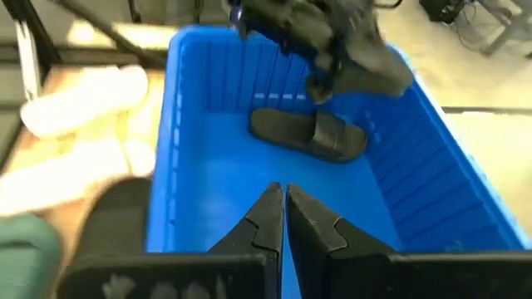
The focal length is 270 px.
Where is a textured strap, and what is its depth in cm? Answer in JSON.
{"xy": [327, 142], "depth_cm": 55.5}
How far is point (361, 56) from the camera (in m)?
0.277
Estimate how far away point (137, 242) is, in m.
0.358
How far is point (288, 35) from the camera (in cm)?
30.1
